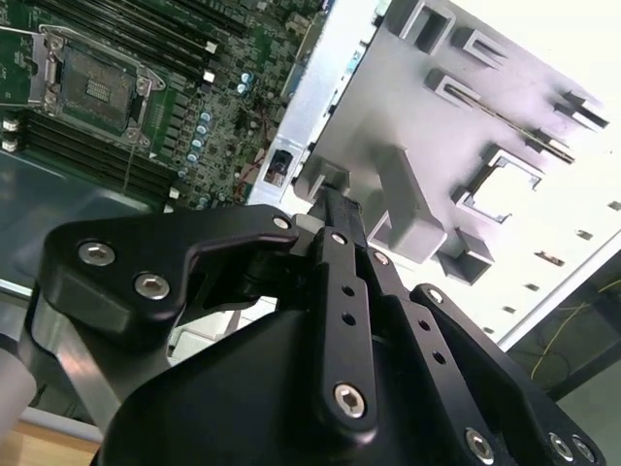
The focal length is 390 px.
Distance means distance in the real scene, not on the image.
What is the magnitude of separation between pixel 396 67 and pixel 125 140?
0.811 feet

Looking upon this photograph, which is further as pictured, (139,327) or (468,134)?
(468,134)

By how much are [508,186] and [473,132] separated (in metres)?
0.062

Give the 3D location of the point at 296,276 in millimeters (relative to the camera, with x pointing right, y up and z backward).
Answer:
(-4, -13, -112)

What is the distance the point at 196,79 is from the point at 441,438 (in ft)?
1.050

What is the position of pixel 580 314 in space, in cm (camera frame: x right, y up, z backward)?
(109.8, -33.6, -153.5)

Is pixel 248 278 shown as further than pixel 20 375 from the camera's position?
No

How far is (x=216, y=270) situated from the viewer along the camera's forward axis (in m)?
0.097

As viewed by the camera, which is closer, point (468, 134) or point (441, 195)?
point (468, 134)

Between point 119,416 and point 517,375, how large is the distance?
8.7 cm

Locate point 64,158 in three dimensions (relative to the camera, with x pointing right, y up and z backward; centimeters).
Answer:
(-23.1, 6.8, -35.9)

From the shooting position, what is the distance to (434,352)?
0.275 ft

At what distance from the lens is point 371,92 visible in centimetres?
33.1

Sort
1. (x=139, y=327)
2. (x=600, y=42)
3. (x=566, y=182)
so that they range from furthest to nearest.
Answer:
1. (x=566, y=182)
2. (x=600, y=42)
3. (x=139, y=327)

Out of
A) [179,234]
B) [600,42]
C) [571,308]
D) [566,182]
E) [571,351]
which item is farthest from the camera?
[571,351]

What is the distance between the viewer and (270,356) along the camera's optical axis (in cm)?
7.4

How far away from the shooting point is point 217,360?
6.8 centimetres

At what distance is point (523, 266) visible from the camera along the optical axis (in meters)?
0.428

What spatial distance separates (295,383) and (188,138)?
0.316m

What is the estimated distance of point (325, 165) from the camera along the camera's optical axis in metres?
0.356

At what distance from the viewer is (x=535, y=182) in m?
0.354

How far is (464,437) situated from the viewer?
6.4 centimetres

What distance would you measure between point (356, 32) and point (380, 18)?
170 mm
